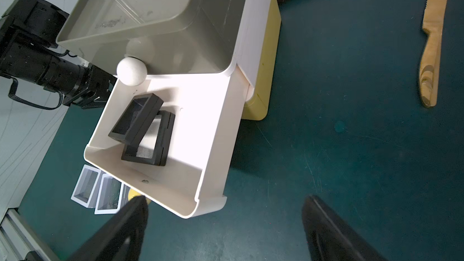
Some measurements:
What 3D move, in the hand's own frame, puts the fingertips on the wooden knife seen at (433, 34)?
Options: 27.5 cm to the left, 5.3 cm up, 19.6 cm forward | 27.5 cm to the right, 5.3 cm up, 19.6 cm forward | 27.5 cm to the right, 5.3 cm down, 19.6 cm forward | 27.5 cm to the left, 5.3 cm down, 19.6 cm forward
27.5 cm to the right, 5.3 cm up, 19.6 cm forward
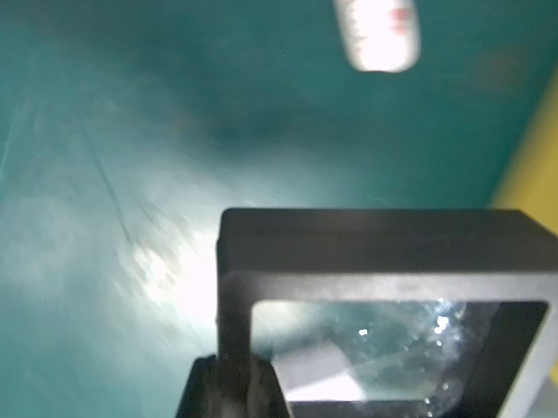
What 3D move, in the hand's own frame, puts the fingertips on the black brooch box seen at (396, 285)?
Options: 3.0 cm to the left, 3.6 cm up, 0.6 cm back | 3.0 cm to the left, 3.6 cm down, 0.6 cm back | 3.0 cm to the right, 3.6 cm up, 0.6 cm back | 3.0 cm to the right, 3.6 cm down, 0.6 cm back
3.0 cm to the right, 3.6 cm up, 0.6 cm back
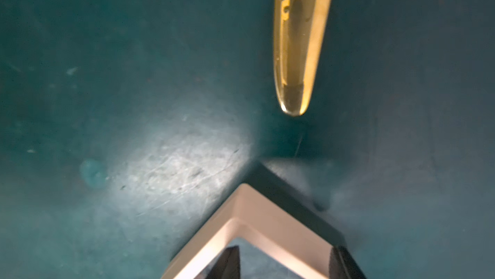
What 3D move, in the hand's own frame, puts the fingertips on the peach-pink box seen at (245, 201)?
Options: 1.8 cm to the left, 2.2 cm up, 1.1 cm forward | 1.8 cm to the left, 2.2 cm down, 1.1 cm forward
1.8 cm to the left, 2.2 cm up, 1.1 cm forward
